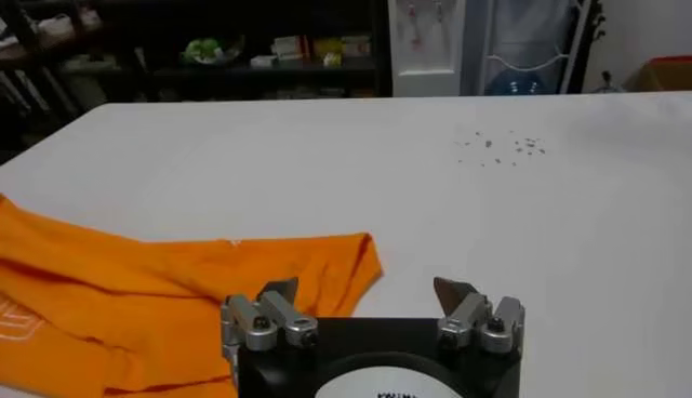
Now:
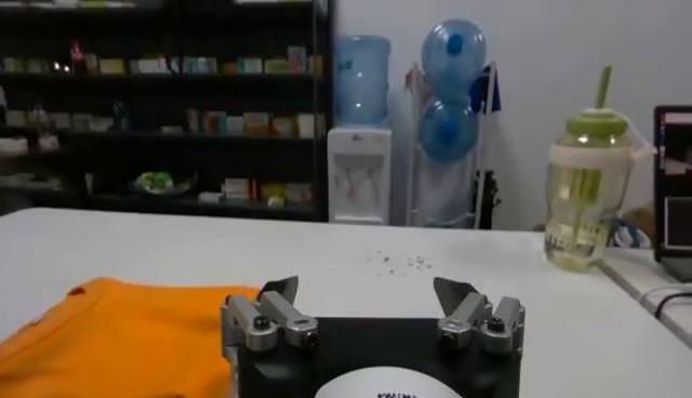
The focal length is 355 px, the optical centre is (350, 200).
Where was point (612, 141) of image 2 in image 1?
out of view
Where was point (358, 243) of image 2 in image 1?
[450, 123]
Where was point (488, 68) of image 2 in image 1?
out of view
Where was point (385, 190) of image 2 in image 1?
[458, 35]
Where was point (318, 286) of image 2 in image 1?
[412, 183]
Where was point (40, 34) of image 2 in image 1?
out of view
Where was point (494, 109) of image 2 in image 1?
out of view
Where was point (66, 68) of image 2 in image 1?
out of view
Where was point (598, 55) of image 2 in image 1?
out of view
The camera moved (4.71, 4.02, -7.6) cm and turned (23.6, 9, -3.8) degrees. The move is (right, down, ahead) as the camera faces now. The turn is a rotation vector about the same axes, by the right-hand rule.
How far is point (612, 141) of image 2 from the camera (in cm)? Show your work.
Same point in image 1: out of view, so can't triangulate
Depth: about 46.8 cm
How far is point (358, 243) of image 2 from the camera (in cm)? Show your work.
Same point in image 1: (450, 123)
Lens distortion: small
Without the rotation = (450, 123) rotated by (-23.6, -9, 3.8) degrees = (391, 276)
Parallax in x = 391 - 358 = 33 px
Pixels from centre = 391 - 350 = 41 px
Depth = (focal length * move right - pixels from centre * move ahead) / parallax = (355 * 4.71 - 41 * (-7.6)) / 33 = (1672.05 - (-311.6)) / 33 = 1983.65 / 33 = 60.1 cm
